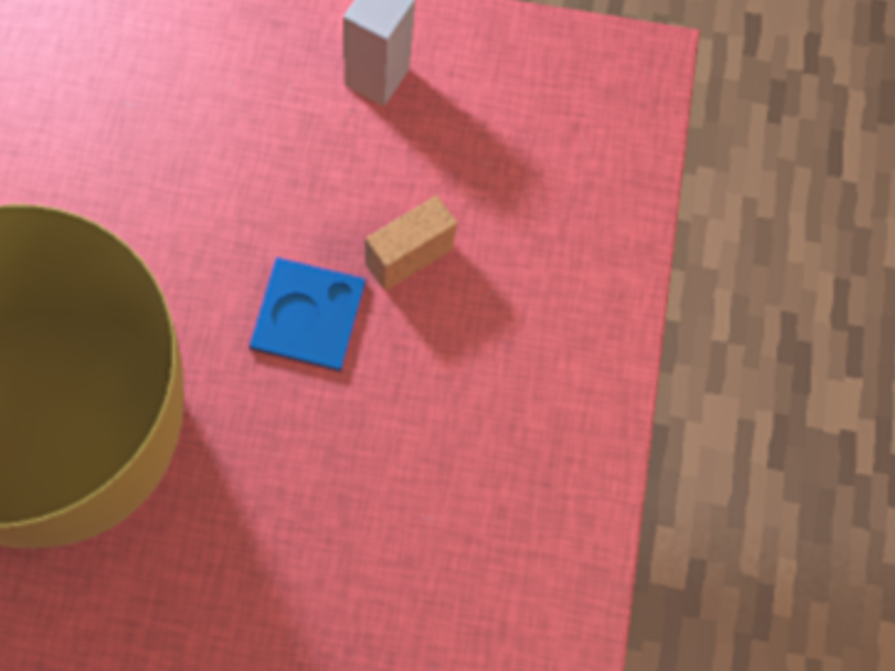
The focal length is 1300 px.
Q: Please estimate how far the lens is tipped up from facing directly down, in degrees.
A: Approximately 21°.
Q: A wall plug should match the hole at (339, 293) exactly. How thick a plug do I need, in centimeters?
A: Approximately 1.7 centimeters.
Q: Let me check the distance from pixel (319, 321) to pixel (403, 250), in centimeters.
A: Approximately 7.9 centimeters.
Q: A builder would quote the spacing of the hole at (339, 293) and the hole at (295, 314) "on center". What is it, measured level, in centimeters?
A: Approximately 3.5 centimeters.
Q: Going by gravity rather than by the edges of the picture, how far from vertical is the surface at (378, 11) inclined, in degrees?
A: Approximately 90°.
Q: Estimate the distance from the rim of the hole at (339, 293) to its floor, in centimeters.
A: Approximately 0.5 centimeters.
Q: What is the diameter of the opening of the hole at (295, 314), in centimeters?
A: Approximately 3.4 centimeters.
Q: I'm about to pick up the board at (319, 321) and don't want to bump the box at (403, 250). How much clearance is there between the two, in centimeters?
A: Approximately 0.7 centimeters.
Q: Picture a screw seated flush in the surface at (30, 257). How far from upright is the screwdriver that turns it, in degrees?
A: Approximately 84°.
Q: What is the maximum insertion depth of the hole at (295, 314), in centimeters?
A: Approximately 0.4 centimeters.
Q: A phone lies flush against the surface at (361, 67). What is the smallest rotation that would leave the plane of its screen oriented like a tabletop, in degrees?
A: Approximately 90°.
